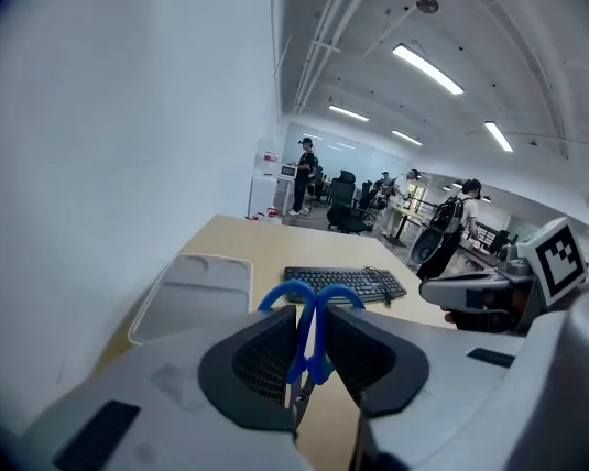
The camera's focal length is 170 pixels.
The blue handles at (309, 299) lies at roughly 0.10 metres from the camera.
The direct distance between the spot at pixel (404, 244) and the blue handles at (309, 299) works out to 3.95 metres.
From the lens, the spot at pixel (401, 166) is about 4.76 metres away.
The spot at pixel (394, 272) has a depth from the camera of 0.67 metres.
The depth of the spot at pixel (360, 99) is 3.78 metres.
